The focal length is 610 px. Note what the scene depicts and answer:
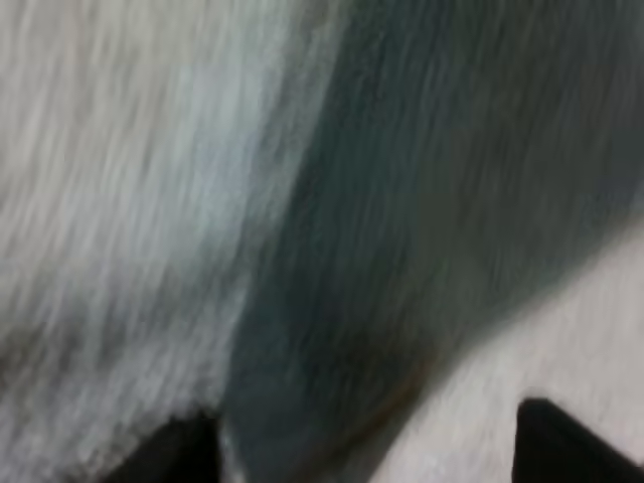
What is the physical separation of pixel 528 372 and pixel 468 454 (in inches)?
1.21

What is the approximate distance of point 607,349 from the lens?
0.21 metres

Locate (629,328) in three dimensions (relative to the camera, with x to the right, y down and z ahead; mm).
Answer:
(105, 27, 220)

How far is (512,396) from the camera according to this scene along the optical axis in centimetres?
18.4

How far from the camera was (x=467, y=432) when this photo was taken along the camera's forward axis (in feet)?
0.57

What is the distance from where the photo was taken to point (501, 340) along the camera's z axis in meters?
0.17

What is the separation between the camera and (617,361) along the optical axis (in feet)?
0.72

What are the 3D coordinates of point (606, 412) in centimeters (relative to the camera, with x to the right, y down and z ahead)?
(9.9, 5.8, 22.6)

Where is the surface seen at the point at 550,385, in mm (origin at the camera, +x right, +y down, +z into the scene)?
(68, 42, 195)

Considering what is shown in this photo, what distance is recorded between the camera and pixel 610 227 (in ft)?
0.64

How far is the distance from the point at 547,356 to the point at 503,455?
1.30 inches

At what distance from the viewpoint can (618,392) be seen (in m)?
0.23

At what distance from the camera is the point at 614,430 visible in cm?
23.5

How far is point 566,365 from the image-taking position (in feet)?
0.65
